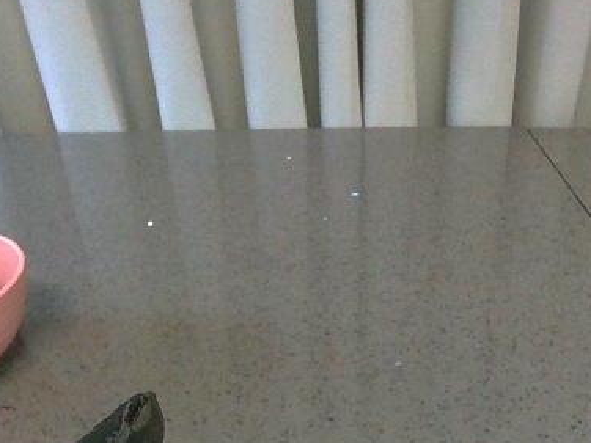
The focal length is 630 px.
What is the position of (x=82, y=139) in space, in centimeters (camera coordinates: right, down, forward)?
(-23.6, -9.1, 72.7)

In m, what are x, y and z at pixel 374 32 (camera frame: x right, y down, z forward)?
(0.087, -0.204, 0.686)

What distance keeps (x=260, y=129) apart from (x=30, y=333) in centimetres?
39.0

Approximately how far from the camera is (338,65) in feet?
2.314

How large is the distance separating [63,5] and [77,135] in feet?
0.451

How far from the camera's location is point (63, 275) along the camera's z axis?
46.0 cm

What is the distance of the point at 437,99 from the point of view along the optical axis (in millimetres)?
745

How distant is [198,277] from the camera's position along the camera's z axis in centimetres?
44.7

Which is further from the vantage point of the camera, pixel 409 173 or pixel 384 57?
pixel 384 57

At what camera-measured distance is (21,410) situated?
13.11 inches

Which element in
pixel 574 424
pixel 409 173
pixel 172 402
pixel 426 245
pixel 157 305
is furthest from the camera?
pixel 409 173

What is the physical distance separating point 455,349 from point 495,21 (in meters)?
0.444

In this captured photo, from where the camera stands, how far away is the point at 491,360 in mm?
344

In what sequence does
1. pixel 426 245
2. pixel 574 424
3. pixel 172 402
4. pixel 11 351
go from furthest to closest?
pixel 426 245 > pixel 11 351 > pixel 172 402 > pixel 574 424

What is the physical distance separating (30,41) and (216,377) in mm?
547

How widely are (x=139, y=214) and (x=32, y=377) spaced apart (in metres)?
0.213

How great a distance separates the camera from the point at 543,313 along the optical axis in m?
0.382

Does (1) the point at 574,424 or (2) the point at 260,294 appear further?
(2) the point at 260,294

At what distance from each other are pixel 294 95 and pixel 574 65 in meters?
0.317

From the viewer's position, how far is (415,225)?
0.499 metres

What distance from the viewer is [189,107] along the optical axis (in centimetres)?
74.5

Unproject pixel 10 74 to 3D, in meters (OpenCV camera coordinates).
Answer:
(-0.333, -0.171, 0.772)

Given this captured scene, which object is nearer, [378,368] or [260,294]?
[378,368]
